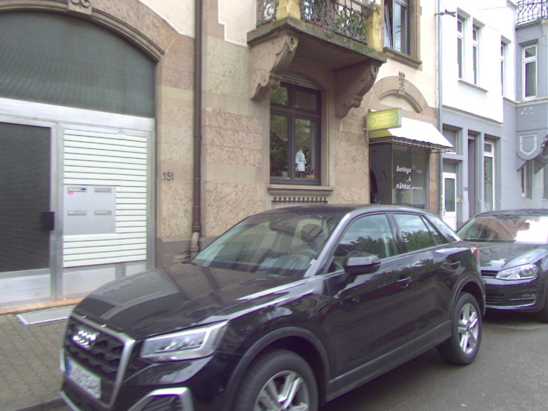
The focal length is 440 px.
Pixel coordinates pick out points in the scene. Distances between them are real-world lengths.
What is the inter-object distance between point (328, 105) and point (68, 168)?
5323 mm

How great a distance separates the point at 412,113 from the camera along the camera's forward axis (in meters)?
11.9

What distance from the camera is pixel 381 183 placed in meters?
13.9

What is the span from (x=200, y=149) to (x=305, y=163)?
2798mm

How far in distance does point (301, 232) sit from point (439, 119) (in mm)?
9691

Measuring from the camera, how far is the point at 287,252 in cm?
470

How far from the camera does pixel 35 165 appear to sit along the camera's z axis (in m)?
5.65

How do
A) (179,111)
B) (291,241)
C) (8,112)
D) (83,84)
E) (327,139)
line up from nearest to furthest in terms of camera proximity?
(291,241) < (8,112) < (83,84) < (179,111) < (327,139)

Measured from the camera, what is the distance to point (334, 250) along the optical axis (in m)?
5.27

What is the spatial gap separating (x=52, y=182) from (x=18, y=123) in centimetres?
84

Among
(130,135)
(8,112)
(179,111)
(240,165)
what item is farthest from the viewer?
(240,165)

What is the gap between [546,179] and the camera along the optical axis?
19.8 metres

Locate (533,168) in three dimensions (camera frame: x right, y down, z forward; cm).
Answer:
(1055, -144, 1828)

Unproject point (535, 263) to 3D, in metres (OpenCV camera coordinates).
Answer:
(3.33, 0.70, 5.74)

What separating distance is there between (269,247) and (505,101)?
14.6 metres

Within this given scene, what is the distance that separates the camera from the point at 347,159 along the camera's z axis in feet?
31.2

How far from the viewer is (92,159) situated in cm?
619

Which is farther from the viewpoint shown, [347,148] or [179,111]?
[347,148]

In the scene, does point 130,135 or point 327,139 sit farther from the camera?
point 327,139

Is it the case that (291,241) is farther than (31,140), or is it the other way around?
(31,140)

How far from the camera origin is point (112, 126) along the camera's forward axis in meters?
6.38

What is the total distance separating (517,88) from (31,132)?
56.3ft

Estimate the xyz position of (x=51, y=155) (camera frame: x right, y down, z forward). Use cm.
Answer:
(-300, -65, 575)
